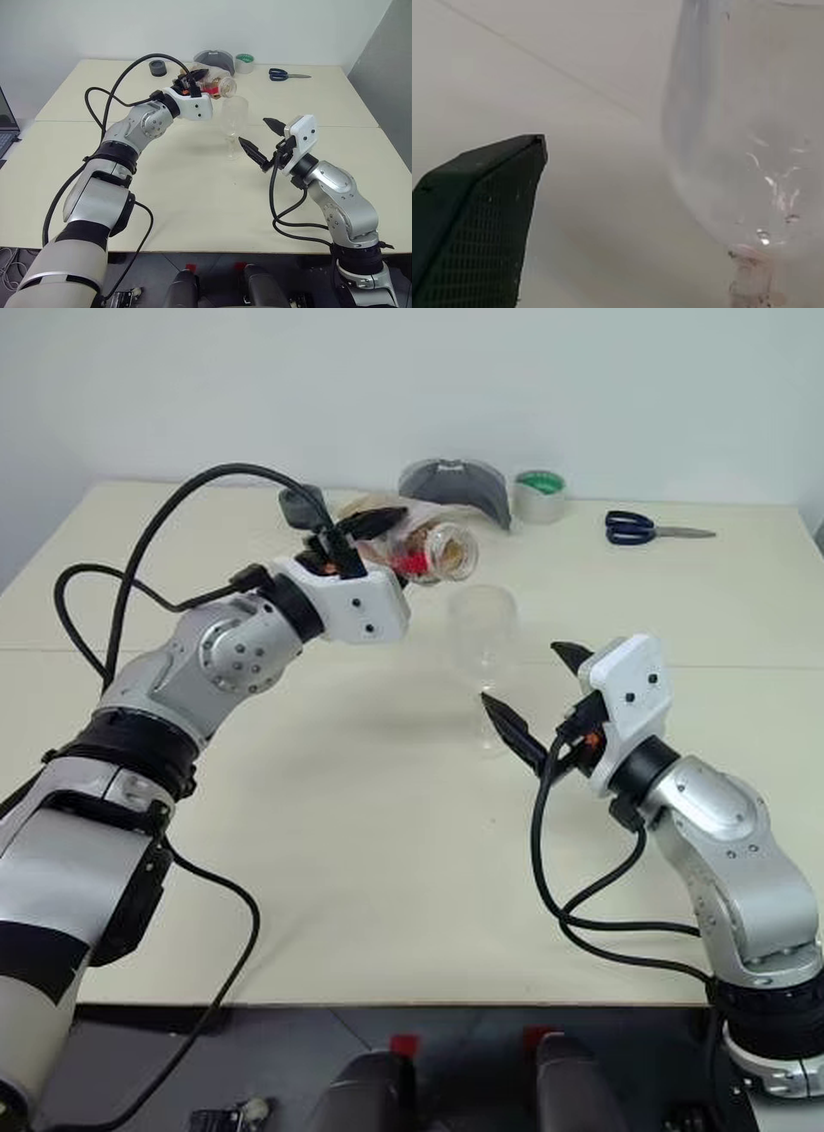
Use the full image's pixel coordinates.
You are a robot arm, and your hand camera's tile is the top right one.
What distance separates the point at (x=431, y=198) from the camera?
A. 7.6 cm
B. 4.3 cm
A
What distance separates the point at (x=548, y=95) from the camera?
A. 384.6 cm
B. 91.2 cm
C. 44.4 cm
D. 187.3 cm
C
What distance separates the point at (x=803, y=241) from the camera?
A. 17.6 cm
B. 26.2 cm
A
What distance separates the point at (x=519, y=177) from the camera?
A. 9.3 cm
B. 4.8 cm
A
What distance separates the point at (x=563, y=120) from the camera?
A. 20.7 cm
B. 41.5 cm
B
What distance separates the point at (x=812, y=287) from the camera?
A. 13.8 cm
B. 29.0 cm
B
